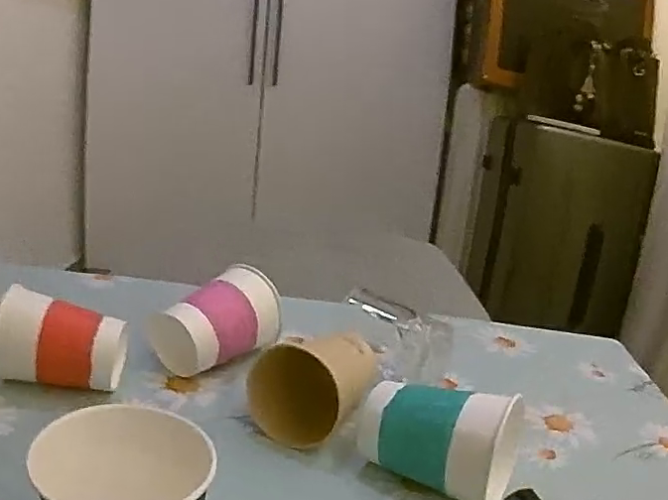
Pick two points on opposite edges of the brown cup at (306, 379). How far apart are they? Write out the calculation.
True span ≈ 6.9 cm
Opposite edges: (272, 345), (348, 421)
Span in pixels = √((348 - 272)² + (421 - 345)²) = 107 px
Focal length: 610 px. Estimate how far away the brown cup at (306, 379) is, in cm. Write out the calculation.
Depth = focal length × true span / span in pixels = 610 × 6.9 / 107 = 39.3 cm
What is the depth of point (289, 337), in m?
0.55
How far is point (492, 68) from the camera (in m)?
1.20
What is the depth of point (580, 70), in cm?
100.9
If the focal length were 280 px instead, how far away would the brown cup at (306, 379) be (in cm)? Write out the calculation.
Depth = focal length × true span / span in pixels = 280 × 6.9 / 107 = 18.1 cm
